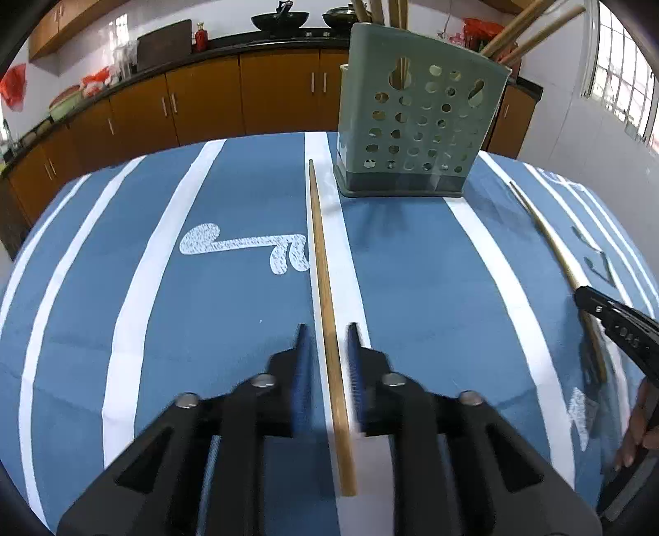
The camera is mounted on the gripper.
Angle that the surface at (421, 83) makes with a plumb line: 6°
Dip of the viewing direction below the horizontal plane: 51°
